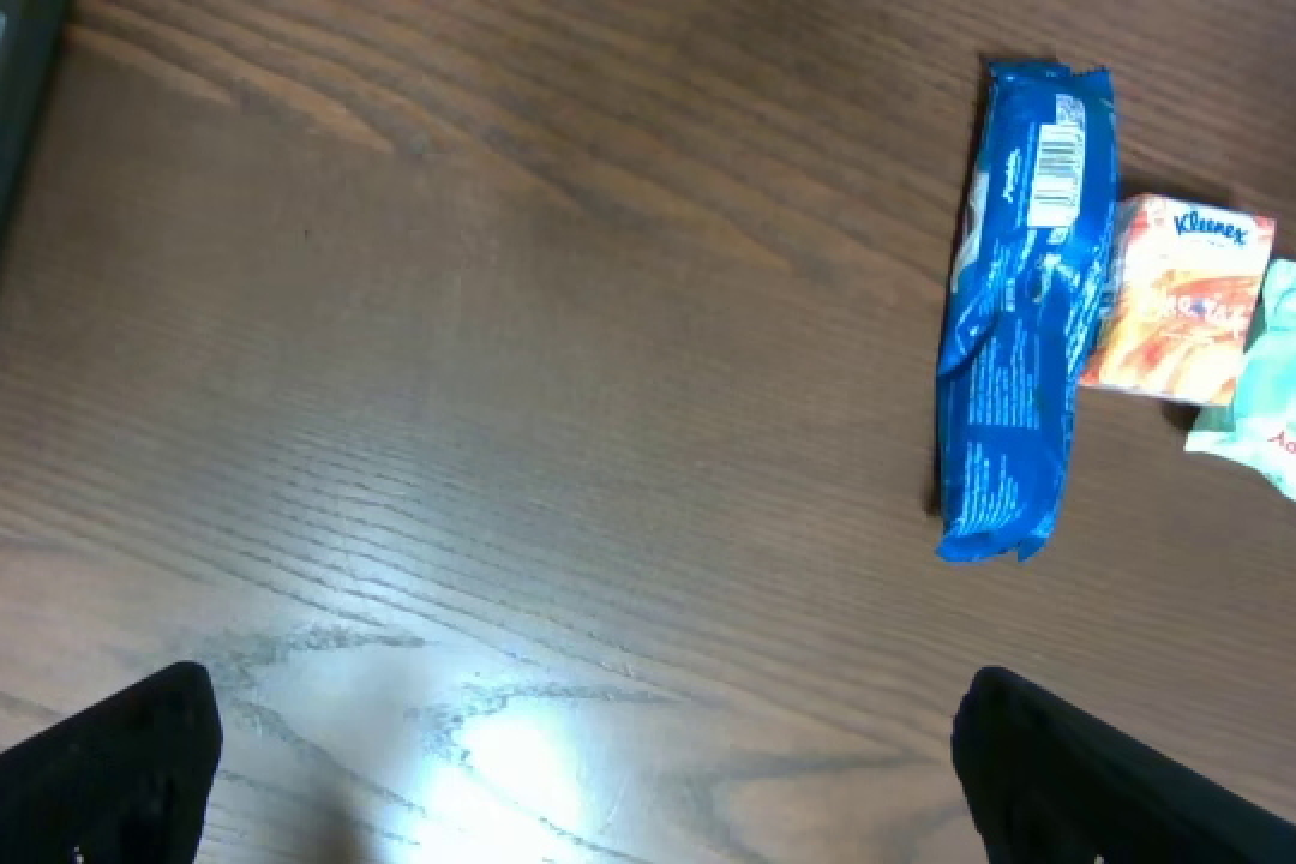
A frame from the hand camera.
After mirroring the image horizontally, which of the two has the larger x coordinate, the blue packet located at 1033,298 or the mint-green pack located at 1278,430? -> The blue packet
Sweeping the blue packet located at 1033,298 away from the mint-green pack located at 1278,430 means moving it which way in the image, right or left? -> Left
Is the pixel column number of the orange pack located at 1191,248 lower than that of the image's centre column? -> No
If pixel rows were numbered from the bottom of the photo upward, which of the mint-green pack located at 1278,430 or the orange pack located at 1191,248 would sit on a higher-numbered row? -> The orange pack
